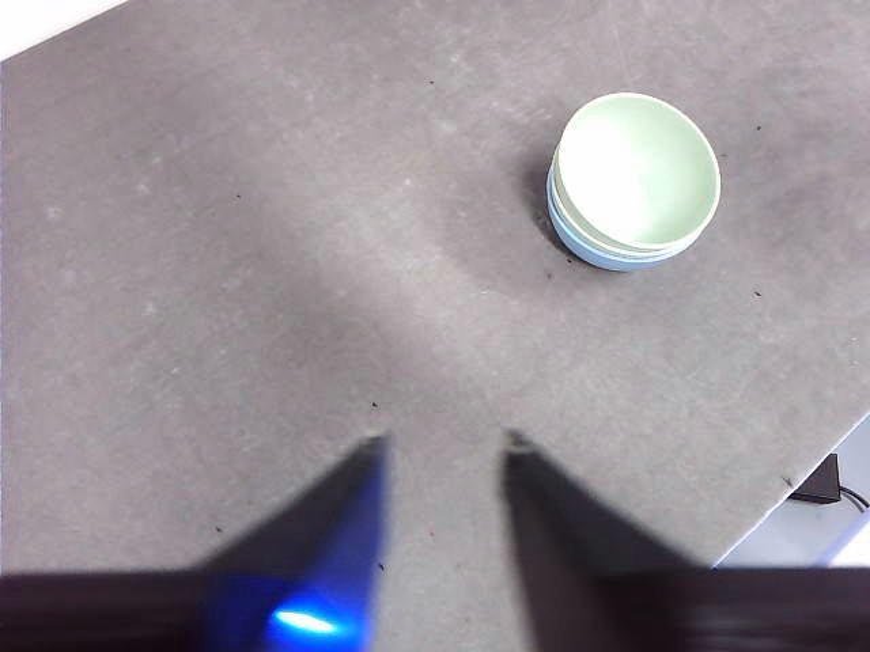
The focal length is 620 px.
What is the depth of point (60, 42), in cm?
64.7
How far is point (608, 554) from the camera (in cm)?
8.1
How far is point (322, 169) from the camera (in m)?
0.596
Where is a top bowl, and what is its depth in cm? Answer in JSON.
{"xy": [635, 169], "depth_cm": 56.3}
